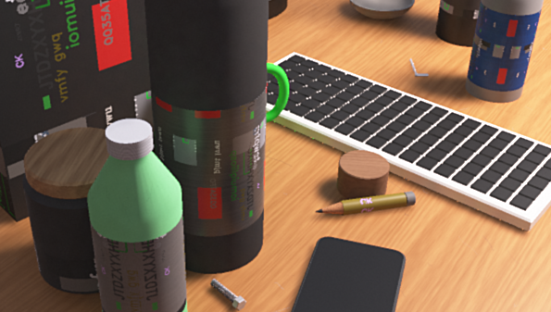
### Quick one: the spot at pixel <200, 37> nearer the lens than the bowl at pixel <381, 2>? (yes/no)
Yes.

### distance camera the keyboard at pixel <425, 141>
~77.2 cm.

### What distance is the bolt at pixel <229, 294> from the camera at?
~59.8 cm.

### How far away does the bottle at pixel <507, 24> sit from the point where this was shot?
~82.2 cm.

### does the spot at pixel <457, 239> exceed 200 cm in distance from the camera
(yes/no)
No.

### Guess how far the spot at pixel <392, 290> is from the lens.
~60.6 cm.

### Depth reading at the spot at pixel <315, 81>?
~86.9 cm.

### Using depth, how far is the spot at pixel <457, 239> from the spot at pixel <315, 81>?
~27.6 cm.

